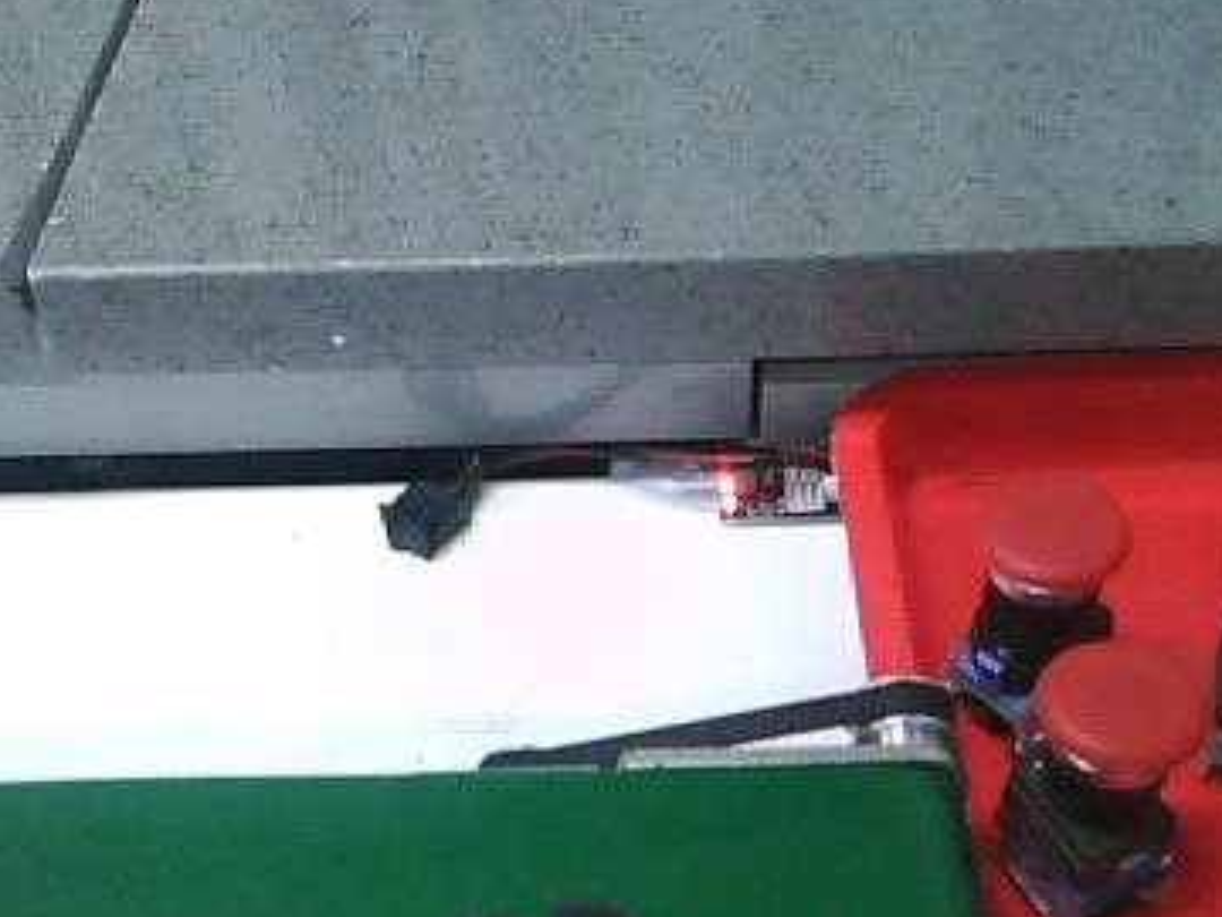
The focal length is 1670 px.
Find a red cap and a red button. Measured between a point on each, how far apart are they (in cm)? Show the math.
Red cap: at (1121, 704), depth: about 38.3 cm
Red button: at (1053, 528), depth: about 42.1 cm
Gap in the image plane: about 4.2 cm
Depth gap = 42.1 - 38.3 = 3.8 cm
Straight-line distance = sqrt(gap in the image plane^2 + depth gap^2) = sqrt(4.2^2 + 3.8^2) = 5.7 cm
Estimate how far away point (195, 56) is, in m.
0.58
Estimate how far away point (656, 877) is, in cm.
37.0
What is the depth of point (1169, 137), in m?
0.51
